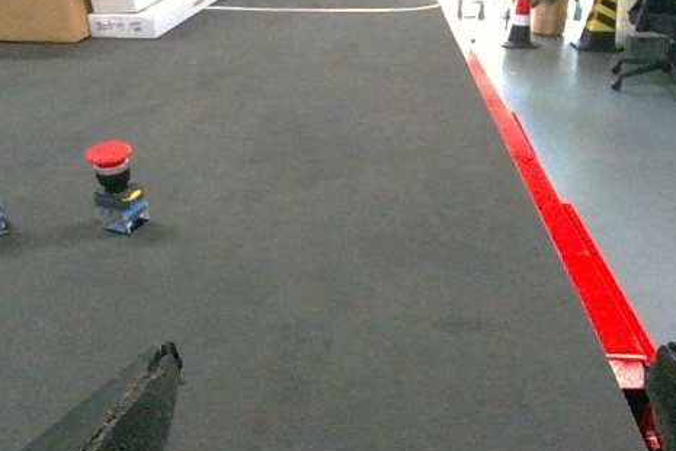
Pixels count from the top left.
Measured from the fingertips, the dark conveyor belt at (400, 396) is 290 millimetres away.
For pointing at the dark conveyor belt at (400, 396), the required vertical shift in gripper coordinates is down.
